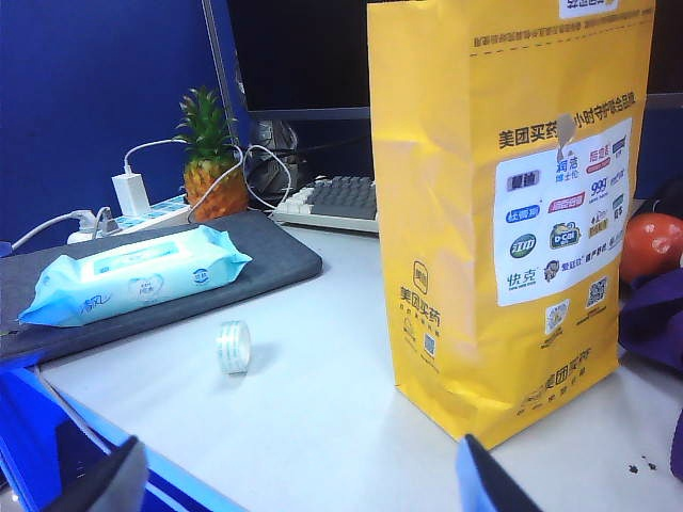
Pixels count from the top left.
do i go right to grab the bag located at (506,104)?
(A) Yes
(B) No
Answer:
A
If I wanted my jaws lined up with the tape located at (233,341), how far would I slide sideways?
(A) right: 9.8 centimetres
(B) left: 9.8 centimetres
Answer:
B
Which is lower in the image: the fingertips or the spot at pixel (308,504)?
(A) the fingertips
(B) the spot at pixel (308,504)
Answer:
B
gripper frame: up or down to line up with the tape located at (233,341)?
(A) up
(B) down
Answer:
B
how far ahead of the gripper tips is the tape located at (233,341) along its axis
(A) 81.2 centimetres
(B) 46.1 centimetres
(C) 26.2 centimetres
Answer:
C
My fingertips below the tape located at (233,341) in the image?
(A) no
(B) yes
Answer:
B
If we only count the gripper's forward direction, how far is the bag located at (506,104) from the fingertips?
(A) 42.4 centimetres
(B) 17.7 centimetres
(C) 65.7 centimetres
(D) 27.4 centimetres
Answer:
B
